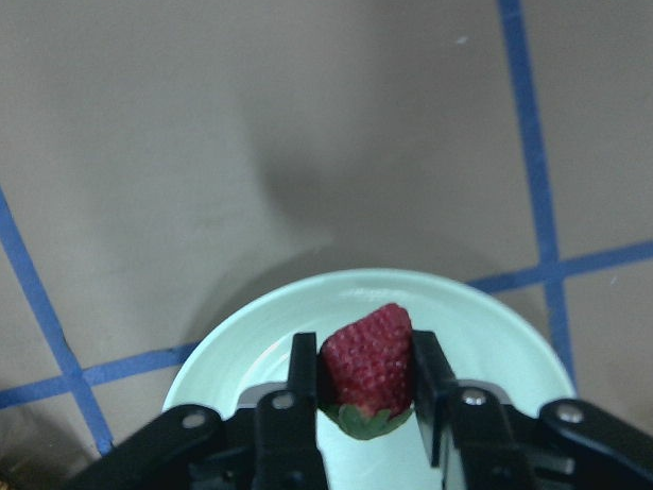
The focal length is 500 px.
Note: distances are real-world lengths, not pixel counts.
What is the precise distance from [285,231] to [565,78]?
0.139 metres

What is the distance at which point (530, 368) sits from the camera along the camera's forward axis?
0.755ft

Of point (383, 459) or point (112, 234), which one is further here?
point (383, 459)

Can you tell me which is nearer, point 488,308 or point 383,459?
point 488,308

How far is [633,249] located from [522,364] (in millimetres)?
76

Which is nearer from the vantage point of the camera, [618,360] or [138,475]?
[138,475]

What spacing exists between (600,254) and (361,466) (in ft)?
0.520

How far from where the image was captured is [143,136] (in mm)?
216

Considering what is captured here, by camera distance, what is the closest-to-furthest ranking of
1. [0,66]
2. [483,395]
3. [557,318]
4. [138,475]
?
[138,475] → [483,395] → [0,66] → [557,318]

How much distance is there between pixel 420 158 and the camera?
0.220m

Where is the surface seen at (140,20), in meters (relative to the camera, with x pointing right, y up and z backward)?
(-0.076, 0.092, -0.203)

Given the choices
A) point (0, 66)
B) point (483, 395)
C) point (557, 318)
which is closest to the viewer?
point (483, 395)

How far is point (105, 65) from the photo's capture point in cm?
20.8

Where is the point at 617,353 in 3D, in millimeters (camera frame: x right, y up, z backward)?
(147, -55, -250)

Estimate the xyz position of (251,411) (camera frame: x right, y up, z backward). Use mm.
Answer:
(-17, -37, -110)

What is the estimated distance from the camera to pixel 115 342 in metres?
0.241

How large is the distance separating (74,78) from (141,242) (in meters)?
0.075

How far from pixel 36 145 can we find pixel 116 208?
0.139 ft

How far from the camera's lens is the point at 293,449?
0.090 m

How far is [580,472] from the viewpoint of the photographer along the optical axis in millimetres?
96

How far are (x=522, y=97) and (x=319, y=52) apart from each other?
0.090 meters

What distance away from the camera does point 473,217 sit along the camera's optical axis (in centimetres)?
22.8

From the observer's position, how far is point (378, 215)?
8.92 inches
